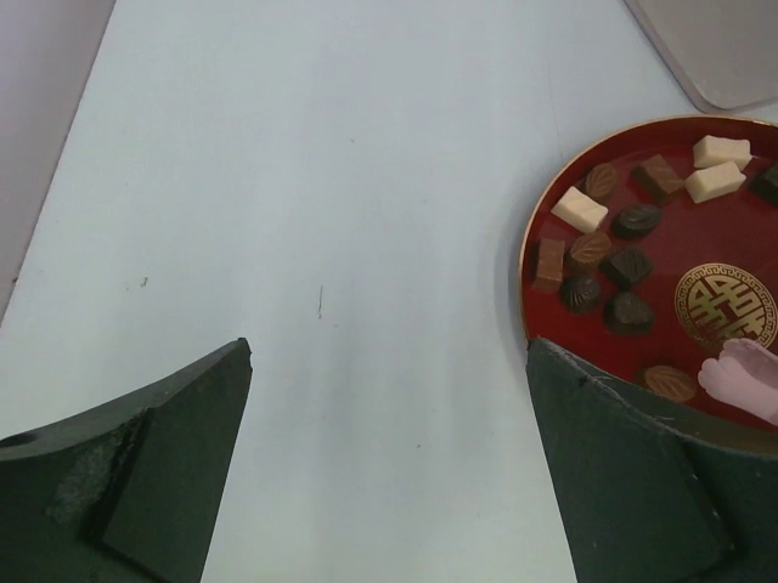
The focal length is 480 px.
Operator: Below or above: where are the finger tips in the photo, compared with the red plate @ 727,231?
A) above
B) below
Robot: B) below
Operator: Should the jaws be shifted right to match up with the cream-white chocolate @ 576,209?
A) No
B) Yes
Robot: B) Yes
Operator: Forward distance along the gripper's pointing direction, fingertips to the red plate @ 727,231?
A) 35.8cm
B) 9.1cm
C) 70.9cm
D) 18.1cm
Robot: D) 18.1cm
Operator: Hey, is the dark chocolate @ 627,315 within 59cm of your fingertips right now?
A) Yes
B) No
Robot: A) Yes
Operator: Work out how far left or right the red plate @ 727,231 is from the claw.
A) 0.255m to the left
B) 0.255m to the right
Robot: B) 0.255m to the right
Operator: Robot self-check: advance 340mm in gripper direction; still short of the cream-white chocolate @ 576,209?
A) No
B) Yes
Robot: A) No
